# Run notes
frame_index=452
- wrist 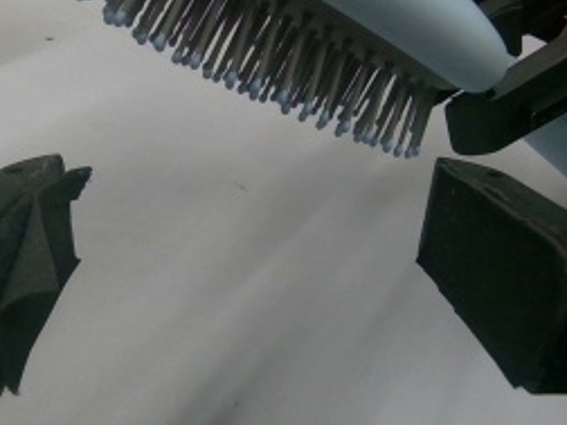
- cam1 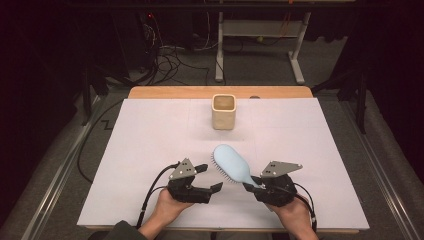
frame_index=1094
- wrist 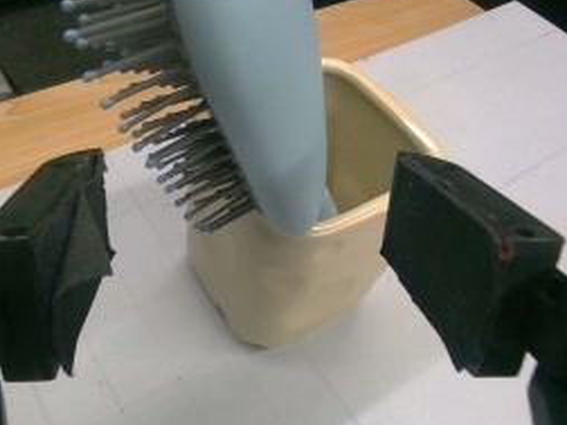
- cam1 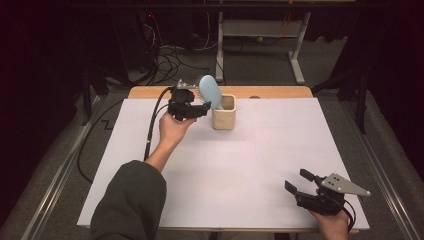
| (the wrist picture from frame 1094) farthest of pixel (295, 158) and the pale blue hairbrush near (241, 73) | pixel (295, 158) |
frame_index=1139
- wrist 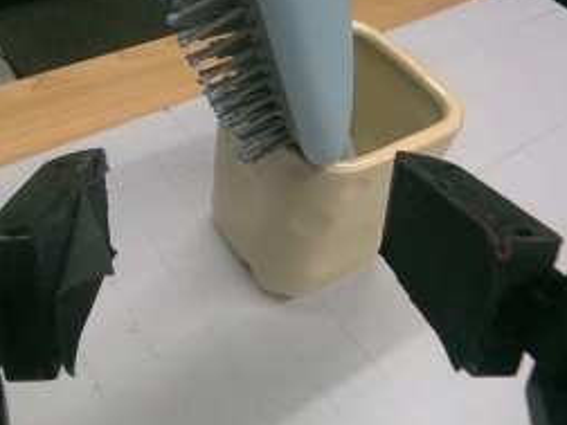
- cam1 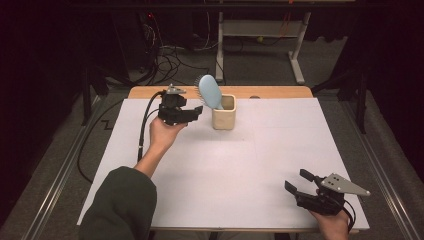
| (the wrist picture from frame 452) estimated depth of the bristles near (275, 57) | 10.3 cm |
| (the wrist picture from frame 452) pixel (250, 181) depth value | 22.1 cm |
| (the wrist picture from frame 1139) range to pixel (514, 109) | 39.6 cm |
